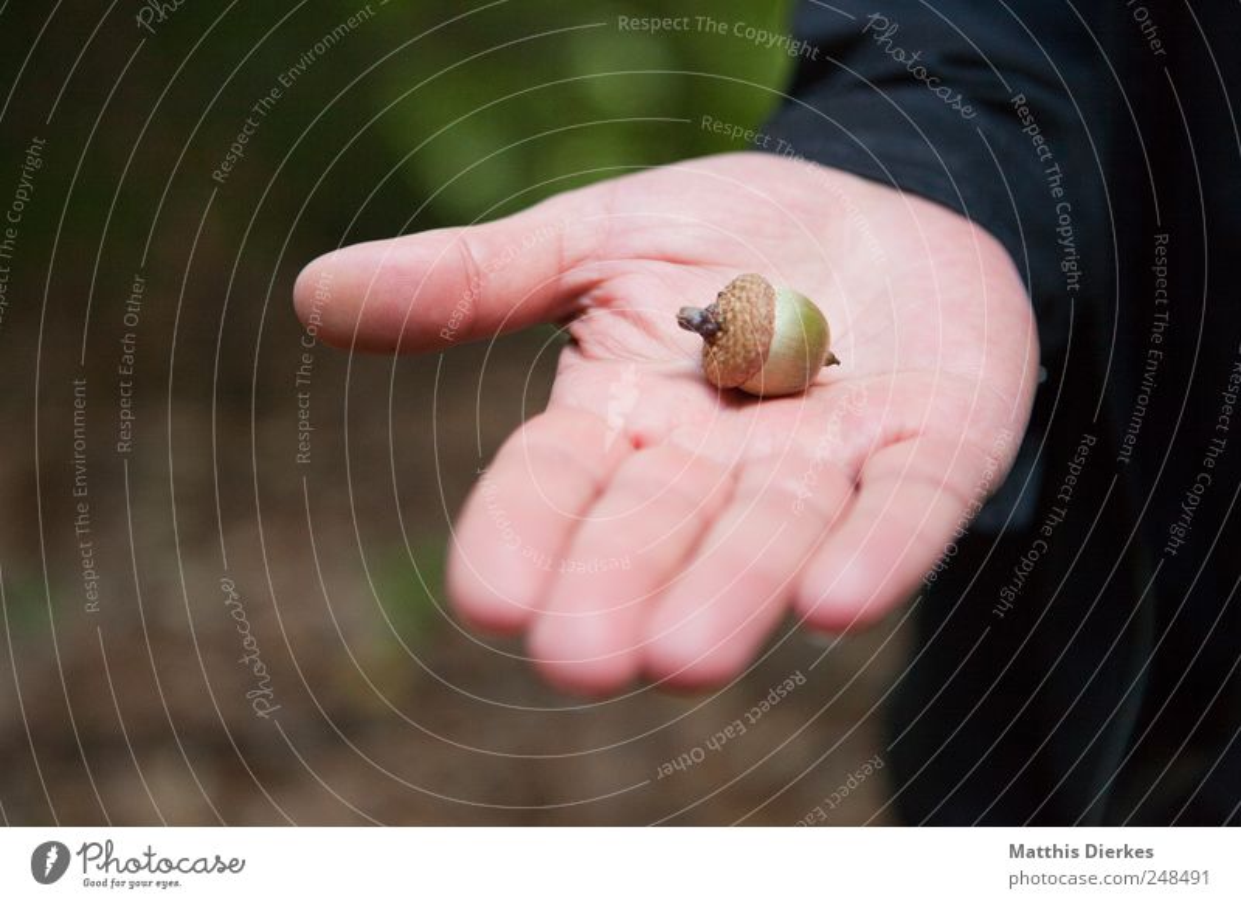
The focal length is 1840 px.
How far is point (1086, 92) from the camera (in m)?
0.33
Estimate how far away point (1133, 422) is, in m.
0.32
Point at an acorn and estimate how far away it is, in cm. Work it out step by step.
Location: (760, 337)
Edges: (677, 315), (838, 359)
Span in the image = √((838 - 677)² + (359 - 315)²) = 167 px
True span ≈ 2.9 cm
Distance from the camera = focal length × true span / span in the image = 1840 × 2.9 / 167 = 32.0 cm
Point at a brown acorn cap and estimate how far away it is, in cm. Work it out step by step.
Location: (740, 331)
Edges: (723, 388), (757, 275)
Span in the image = √((757 - 723)² + (388 - 275)²) = 118 px
True span ≈ 2.0 cm
Distance from the camera = focal length × true span / span in the image = 1840 × 2.0 / 118 = 31.2 cm
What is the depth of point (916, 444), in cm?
29.2
